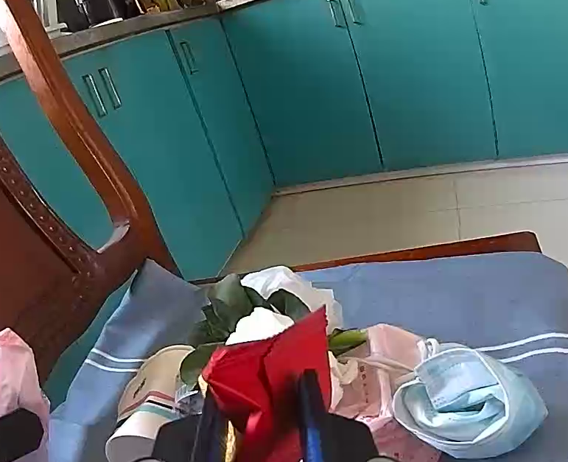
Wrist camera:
The picture puts the tiled floor at column 457, row 204 at a depth of 136 cm.
The light blue face mask at column 464, row 399 has a depth from the camera of 21 cm.
A straight line from pixel column 505, row 22 to the white bag at column 301, row 287 would be 136 cm long.
Seen from the camera, the red snack packet at column 265, row 396 lies at a depth of 10 cm.
Taking depth into account, the tiled floor at column 457, row 204 and the red snack packet at column 265, row 396 are 138 cm apart.
The paper cup at column 144, row 403 sits 27 cm from the camera.
